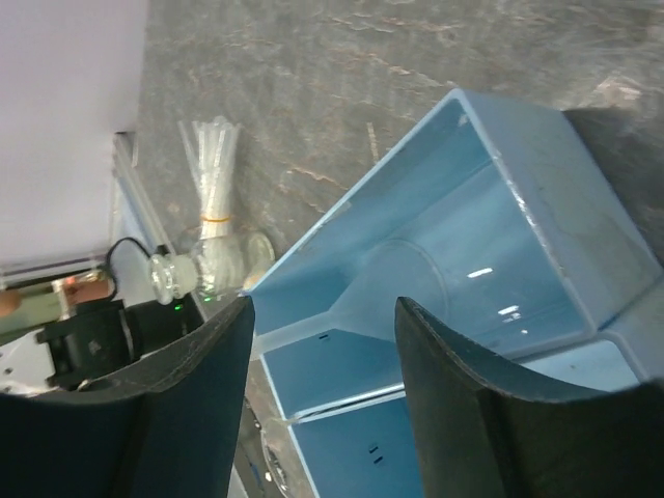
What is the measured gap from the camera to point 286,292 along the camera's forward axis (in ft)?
0.776

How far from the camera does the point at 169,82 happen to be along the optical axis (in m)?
0.436

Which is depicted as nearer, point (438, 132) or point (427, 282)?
point (438, 132)

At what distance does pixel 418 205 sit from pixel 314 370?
0.106m

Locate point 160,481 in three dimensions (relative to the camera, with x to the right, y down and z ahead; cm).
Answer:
(-2.9, 4.0, 6.8)

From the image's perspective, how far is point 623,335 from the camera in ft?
0.318

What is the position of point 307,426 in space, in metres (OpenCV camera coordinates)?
(-0.012, 0.091, 0.208)

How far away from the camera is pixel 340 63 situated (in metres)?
0.240

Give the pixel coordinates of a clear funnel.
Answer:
(411, 280)

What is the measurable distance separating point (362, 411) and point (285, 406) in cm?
4.5

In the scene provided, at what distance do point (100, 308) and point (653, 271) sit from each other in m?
0.471

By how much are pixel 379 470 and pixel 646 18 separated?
8.89 inches

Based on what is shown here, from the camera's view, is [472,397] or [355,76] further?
[355,76]

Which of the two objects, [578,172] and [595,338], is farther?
[578,172]

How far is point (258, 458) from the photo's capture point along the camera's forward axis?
0.445 m

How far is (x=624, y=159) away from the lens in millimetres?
145

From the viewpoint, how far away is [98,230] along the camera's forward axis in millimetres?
761

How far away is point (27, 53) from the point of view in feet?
1.566
